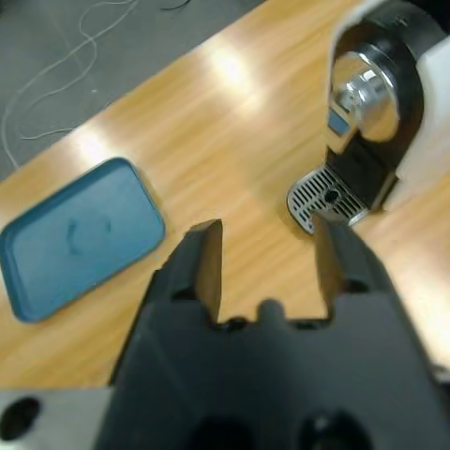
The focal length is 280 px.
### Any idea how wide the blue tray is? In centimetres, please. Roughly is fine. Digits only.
24

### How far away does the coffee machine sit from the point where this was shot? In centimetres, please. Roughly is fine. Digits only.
18

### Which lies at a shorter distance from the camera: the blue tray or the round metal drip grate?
round metal drip grate

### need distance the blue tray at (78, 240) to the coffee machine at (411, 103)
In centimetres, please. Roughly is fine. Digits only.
43

